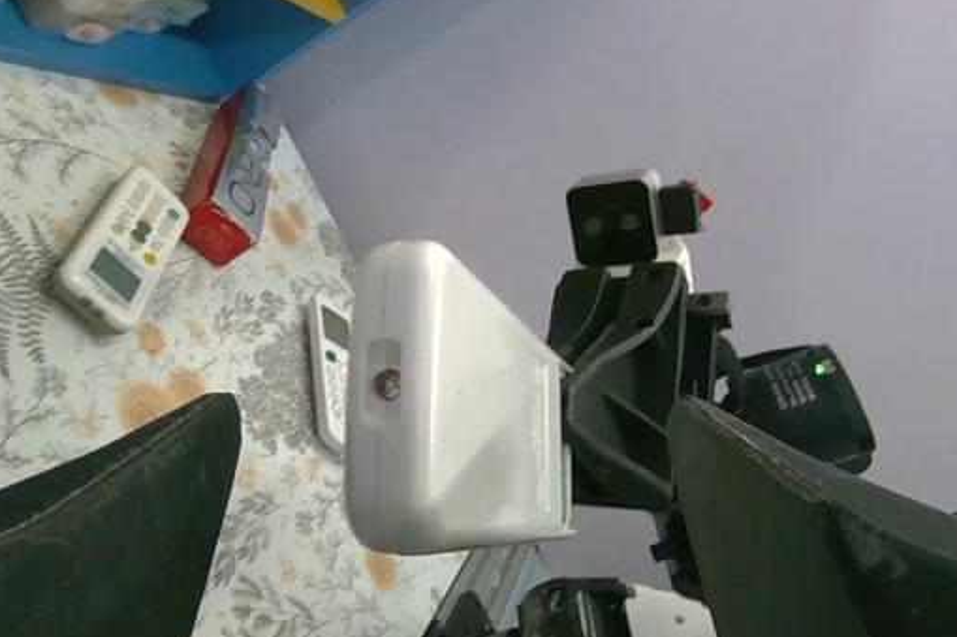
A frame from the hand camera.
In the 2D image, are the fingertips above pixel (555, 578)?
Yes.
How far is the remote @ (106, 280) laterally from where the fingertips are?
Left by 19.5 cm.
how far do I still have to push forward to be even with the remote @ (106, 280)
About 19.4 cm.
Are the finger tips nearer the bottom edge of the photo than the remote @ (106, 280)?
Yes.
